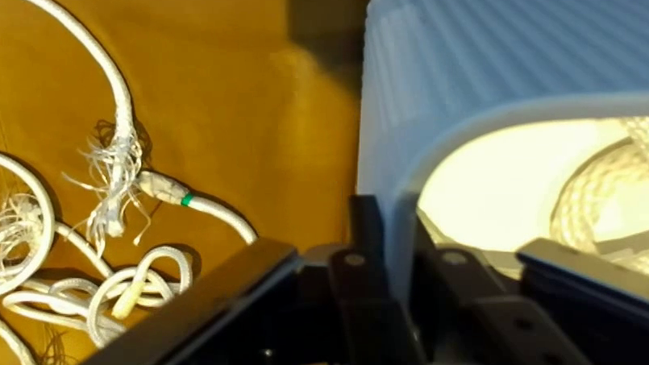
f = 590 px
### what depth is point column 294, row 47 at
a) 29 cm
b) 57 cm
a

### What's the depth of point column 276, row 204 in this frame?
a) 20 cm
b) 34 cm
b

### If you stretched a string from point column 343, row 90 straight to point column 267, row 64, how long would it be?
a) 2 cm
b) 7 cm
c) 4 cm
c

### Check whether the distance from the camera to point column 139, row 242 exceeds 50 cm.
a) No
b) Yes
a

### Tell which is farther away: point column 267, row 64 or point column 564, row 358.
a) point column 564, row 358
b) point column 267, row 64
b

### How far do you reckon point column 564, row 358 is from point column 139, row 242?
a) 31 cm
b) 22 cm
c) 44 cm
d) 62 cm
a

